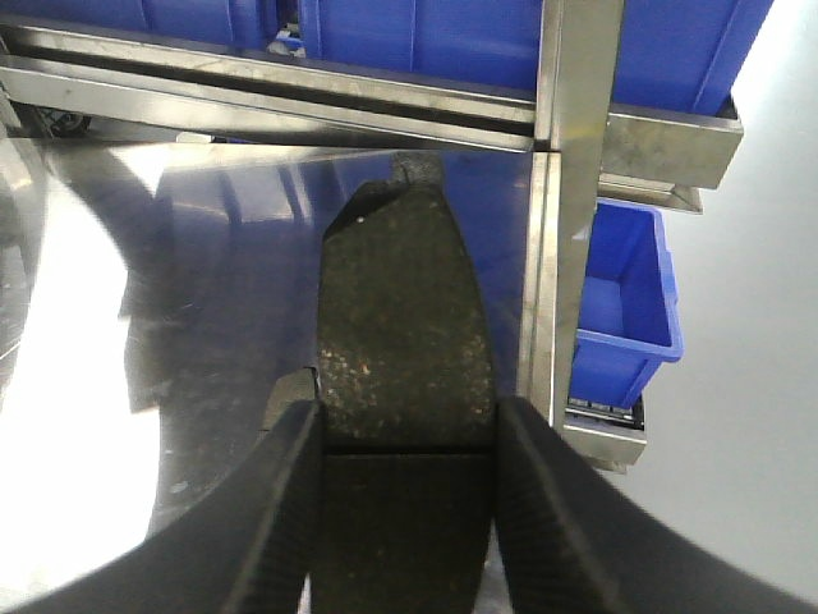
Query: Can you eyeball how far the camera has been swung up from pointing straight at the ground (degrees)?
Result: 45
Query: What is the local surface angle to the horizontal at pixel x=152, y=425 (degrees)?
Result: 0
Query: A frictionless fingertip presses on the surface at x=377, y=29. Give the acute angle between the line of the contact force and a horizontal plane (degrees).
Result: 0
